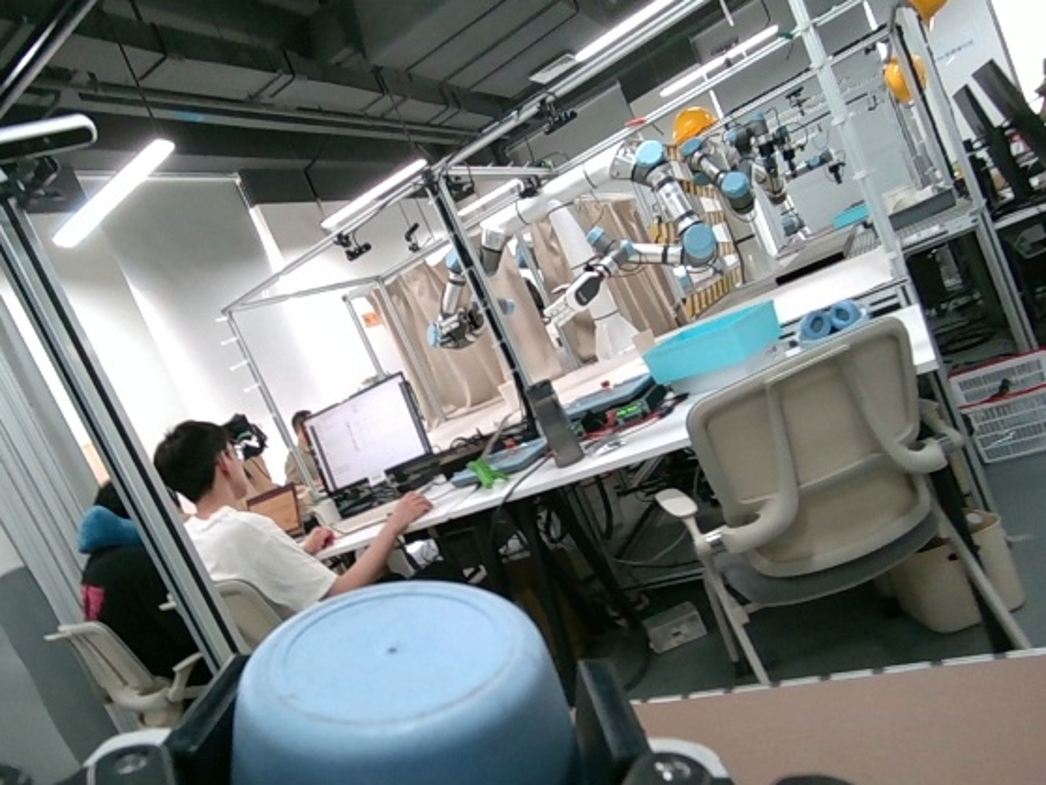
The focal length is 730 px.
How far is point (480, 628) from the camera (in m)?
0.131
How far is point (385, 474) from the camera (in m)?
2.637
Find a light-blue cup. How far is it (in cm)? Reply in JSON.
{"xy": [405, 746], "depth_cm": 10.4}
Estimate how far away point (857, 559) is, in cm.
142.1
